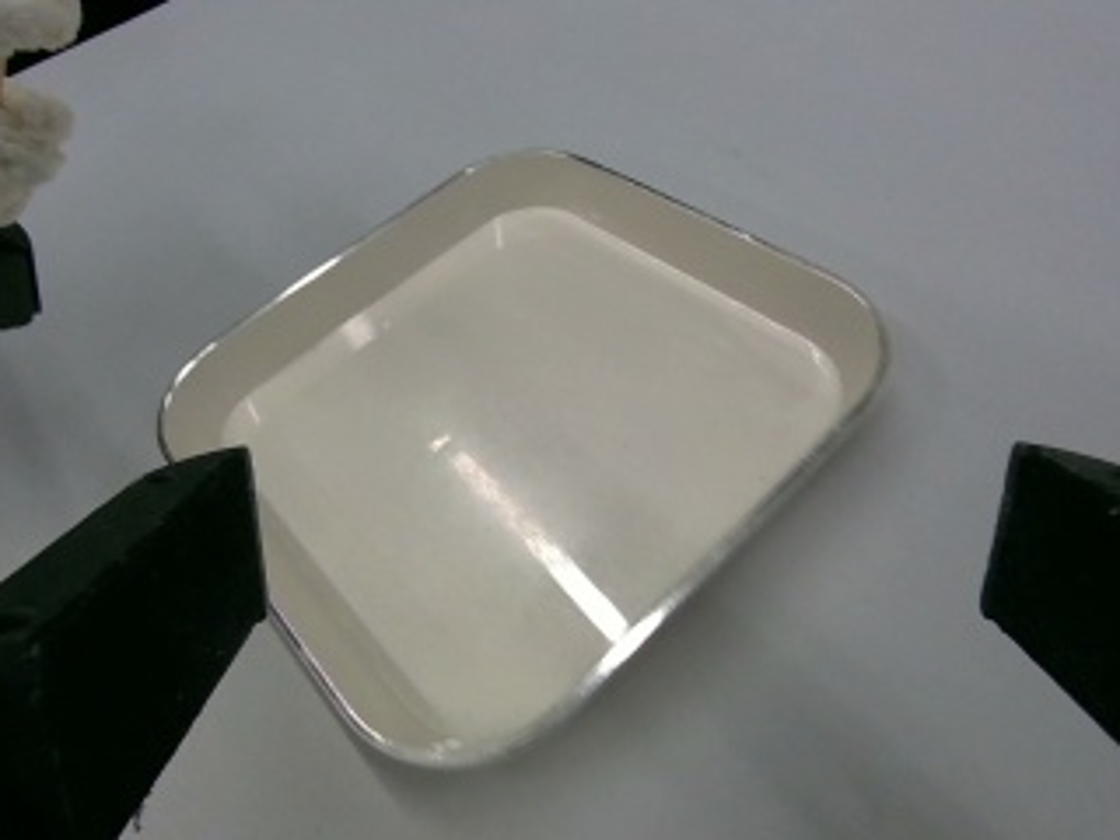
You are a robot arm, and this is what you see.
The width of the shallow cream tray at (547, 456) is 154 mm.
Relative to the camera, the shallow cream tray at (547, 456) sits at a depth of 191 mm.
